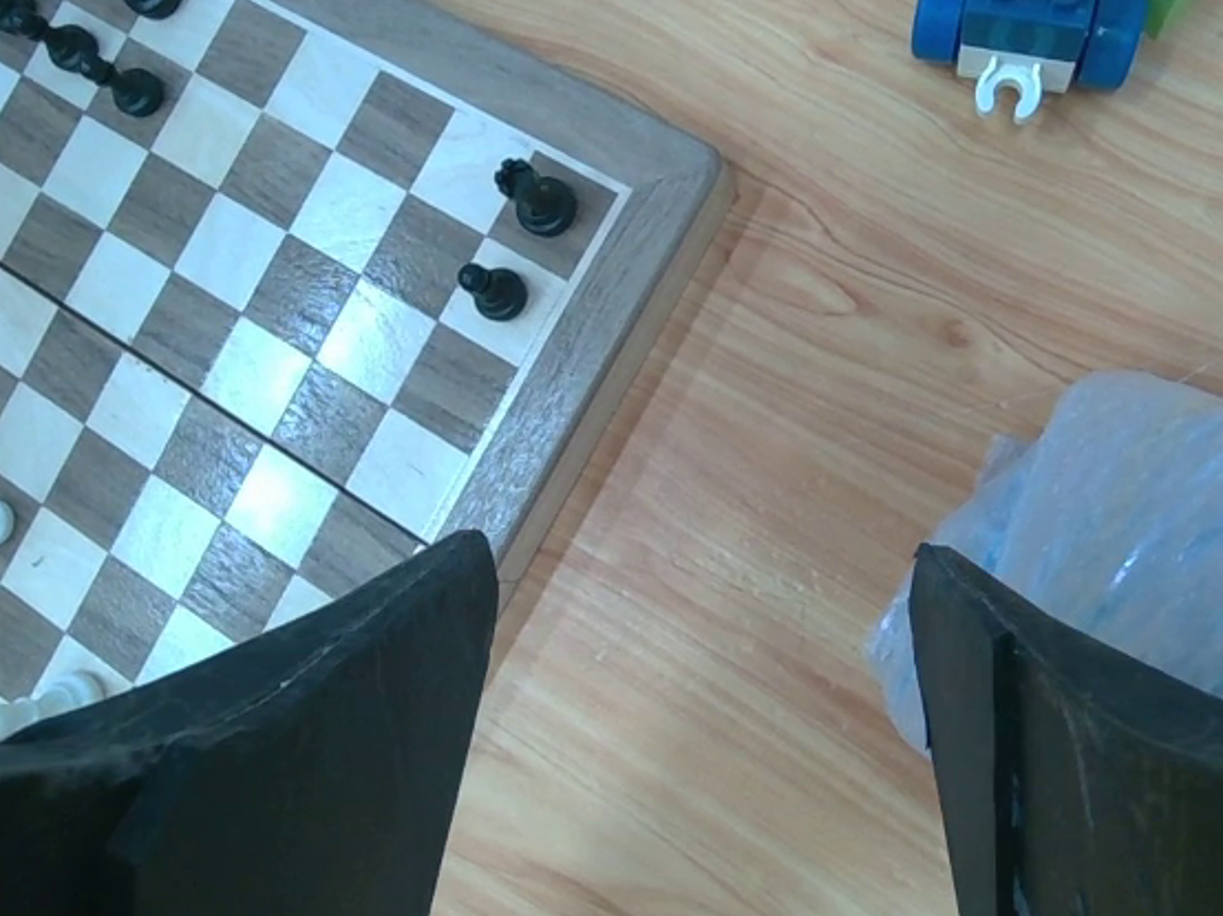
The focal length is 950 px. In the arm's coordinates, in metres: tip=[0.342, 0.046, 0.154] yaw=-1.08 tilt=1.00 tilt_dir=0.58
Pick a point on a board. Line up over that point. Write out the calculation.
Board: pixel (254, 224)
Spot straight below the gripper: (791, 558)
Offset right in the picture ~ -0.168 m
Offset up in the picture ~ 0.107 m
Picture right, in the arm's axes = (cos(yaw), sin(yaw)) = (cos(-1.08), sin(-1.08)) = (0.471, -0.882)
Picture up, in the arm's axes = (-sin(yaw), cos(yaw)) = (0.882, 0.471)
Move = offset right * picture right + offset up * picture up = -0.168 * (0.471, -0.882) + 0.107 * (0.882, 0.471) = (0.015, 0.199) m
Target = tip + move = (0.342, 0.046) + (0.015, 0.199) = (0.357, 0.245) m
Length of the move = sqrt(0.015**2 + 0.199**2) = 0.200 m
Lined up before the move (within 0.02 m)? 0.200 >= 0.02, so no
